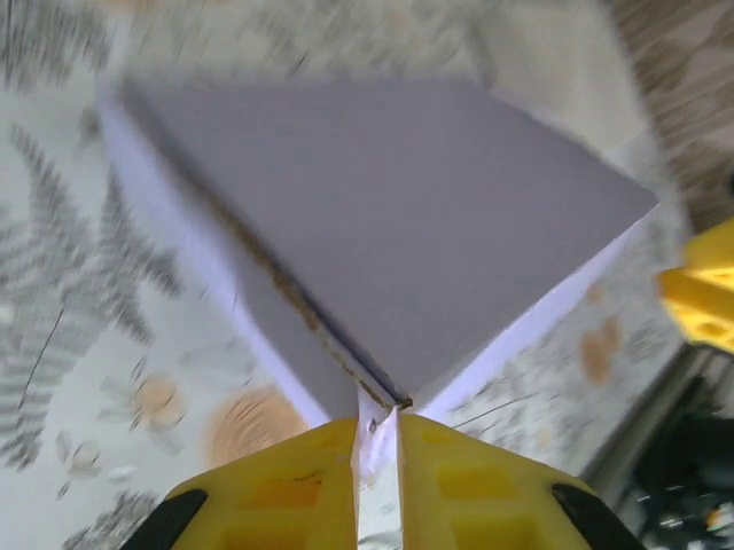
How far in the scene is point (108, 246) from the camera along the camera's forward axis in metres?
0.15

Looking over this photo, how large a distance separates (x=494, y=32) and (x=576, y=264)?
0.28 meters

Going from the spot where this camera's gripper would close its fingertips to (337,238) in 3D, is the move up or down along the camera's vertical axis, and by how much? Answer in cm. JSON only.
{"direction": "up", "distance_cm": 4.4}

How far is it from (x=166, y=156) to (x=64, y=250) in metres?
0.05

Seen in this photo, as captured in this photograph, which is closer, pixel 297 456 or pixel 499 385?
pixel 297 456

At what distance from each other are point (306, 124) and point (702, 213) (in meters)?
0.62

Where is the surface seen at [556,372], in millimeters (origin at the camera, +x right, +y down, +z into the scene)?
(122, 64, 293)

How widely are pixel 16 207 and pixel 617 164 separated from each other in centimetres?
49.1

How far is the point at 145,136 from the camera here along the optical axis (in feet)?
0.45

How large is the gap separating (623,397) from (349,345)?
1.076 ft

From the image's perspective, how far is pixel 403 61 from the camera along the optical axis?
273 millimetres

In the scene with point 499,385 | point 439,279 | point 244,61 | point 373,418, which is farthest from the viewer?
point 499,385

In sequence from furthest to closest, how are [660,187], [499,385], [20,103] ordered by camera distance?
[660,187] > [499,385] > [20,103]

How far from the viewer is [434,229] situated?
0.14m

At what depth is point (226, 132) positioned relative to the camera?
0.15 metres

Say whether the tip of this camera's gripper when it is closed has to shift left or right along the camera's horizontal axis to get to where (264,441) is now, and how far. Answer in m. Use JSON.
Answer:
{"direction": "left", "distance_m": 0.041}

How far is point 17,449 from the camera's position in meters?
0.12

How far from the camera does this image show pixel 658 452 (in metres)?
0.35

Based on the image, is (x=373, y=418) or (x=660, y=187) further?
(x=660, y=187)

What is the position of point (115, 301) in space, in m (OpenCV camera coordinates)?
(-0.083, 0.009, 0.145)

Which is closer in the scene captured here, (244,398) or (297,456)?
(297,456)

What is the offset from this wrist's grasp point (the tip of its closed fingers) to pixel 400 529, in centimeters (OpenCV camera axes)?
(1.1, 7.4, 9.6)

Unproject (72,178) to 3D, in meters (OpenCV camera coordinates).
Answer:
(-0.098, -0.032, 0.146)

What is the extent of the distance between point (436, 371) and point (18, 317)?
0.397ft

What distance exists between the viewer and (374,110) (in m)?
0.19

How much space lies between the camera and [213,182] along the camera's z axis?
12.3 cm

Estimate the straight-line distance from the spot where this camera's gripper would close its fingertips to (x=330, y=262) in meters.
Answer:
0.04
